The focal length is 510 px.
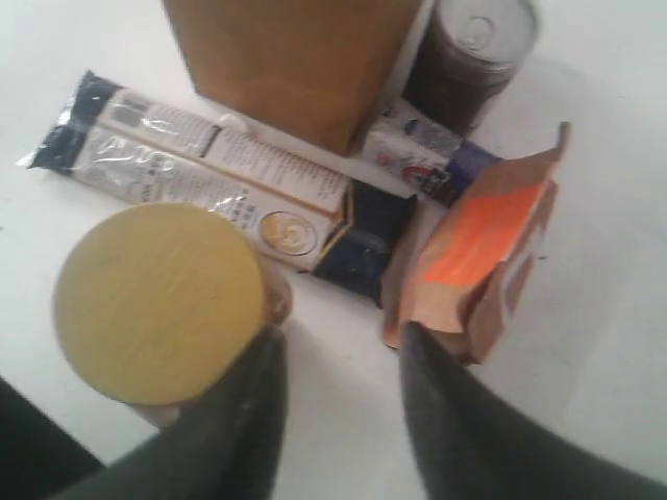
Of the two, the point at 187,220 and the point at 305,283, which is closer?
the point at 187,220

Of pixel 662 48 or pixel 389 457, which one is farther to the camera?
pixel 662 48

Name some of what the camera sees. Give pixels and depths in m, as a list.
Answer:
- jar (156, 296): 0.230 m
- pouch (486, 245): 0.261 m

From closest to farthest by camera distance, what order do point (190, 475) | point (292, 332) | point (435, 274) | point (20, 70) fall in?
1. point (190, 475)
2. point (435, 274)
3. point (292, 332)
4. point (20, 70)

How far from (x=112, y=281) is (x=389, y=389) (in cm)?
18.1

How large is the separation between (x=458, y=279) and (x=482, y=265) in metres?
0.016

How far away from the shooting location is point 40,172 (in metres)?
0.411

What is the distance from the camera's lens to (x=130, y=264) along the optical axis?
9.22 inches

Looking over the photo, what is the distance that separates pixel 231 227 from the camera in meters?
0.243

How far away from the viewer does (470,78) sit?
0.354 m

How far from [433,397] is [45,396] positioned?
1.191 ft

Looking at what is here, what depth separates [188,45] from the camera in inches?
14.88

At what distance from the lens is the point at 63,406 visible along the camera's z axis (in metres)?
0.360

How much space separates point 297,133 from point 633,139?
29.8 centimetres

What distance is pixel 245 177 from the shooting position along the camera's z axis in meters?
0.391

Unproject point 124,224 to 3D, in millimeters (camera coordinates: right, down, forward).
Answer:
(-96, -2, 240)

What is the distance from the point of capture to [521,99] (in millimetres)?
465

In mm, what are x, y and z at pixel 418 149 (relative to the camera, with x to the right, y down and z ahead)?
(65, -59, 388)
